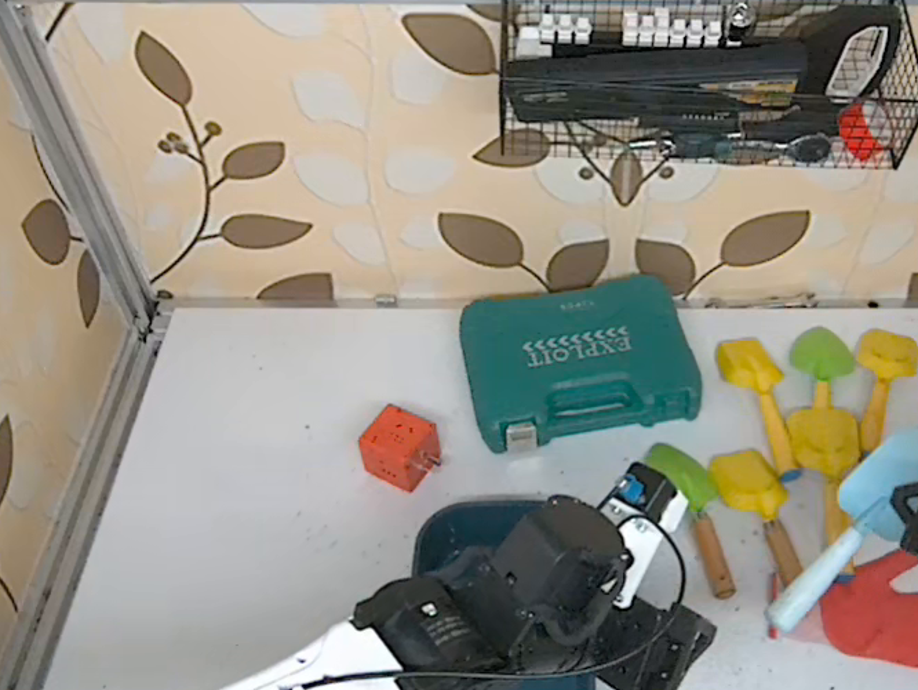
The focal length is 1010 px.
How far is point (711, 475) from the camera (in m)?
1.078
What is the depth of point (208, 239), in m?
1.199
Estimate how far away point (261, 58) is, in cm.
101.5
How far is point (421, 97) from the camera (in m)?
1.025
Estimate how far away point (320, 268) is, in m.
1.221
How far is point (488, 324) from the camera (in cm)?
115.5
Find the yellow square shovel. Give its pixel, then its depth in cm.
(746, 485), 102.6 cm
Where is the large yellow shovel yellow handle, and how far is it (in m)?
(824, 443), 1.053 m
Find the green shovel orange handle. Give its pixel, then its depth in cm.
(818, 353), 117.2 cm
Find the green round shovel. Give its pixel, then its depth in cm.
(694, 478), 105.1 cm
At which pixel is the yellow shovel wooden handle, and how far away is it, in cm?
(888, 358), 115.5 cm
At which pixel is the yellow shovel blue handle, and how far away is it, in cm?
(743, 362), 115.5 cm
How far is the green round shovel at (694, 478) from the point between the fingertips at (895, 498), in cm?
26.7
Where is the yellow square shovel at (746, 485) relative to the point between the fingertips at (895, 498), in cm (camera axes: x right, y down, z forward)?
-8.2, 0.5, 20.7
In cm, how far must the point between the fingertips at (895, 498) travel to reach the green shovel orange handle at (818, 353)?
37.9
